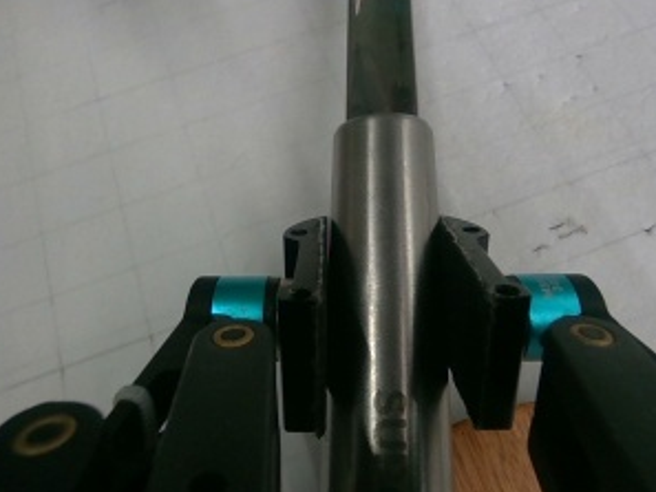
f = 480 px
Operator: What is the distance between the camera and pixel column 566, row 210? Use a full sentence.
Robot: Pixel column 566, row 210 is at a depth of 5.0 in.
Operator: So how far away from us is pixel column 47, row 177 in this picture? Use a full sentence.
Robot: Pixel column 47, row 177 appears at a camera distance of 5.6 in.
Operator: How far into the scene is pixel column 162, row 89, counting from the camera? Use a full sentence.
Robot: Looking through the camera, pixel column 162, row 89 is about 6.0 in away.
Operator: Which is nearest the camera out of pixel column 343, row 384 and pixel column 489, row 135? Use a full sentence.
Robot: Depth-wise, of pixel column 343, row 384 and pixel column 489, row 135, the nearer is pixel column 343, row 384.
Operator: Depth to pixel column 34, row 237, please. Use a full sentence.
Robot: The range from the camera to pixel column 34, row 237 is 5.3 in.
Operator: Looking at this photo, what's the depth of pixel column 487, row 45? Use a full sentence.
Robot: Looking through the camera, pixel column 487, row 45 is about 5.9 in away.
